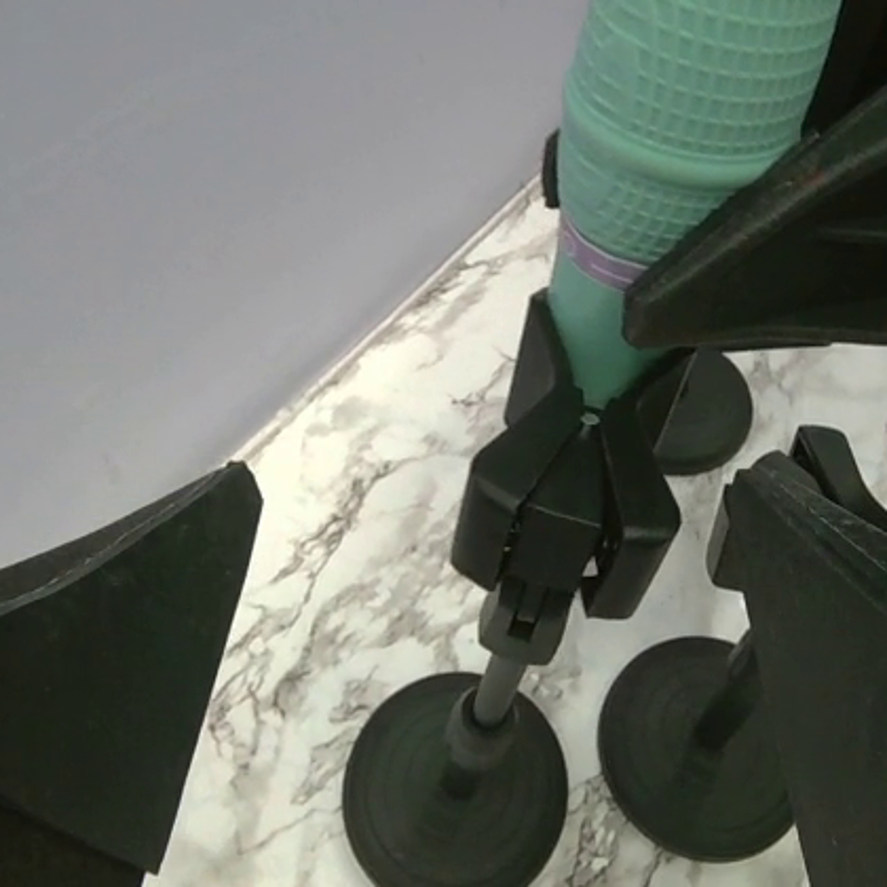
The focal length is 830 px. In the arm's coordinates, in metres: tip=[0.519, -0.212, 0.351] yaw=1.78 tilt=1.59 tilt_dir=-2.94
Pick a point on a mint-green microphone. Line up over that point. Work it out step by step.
Mint-green microphone: pixel (693, 106)
Spot straight below the gripper: (498, 494)
Offset right in the image: about 0.032 m
Offset up in the image: about 0.040 m
Image right, in the arm's axes = (cos(yaw), sin(yaw)) = (cos(1.78), sin(1.78)) = (-0.208, 0.978)
Image up, in the arm's axes = (-sin(yaw), cos(yaw)) = (-0.978, -0.208)
Move = offset right * image right + offset up * image up = 0.032 * (-0.208, 0.978) + 0.040 * (-0.978, -0.208) = (-0.046, 0.023) m
New position = tip + move = (0.519, -0.212) + (-0.046, 0.023) = (0.473, -0.189) m
Length of the move = sqrt((-0.046)^2 + 0.023^2) = 0.051 m
Lined up before moving (within 0.02 m)? 0.051 >= 0.02, so no
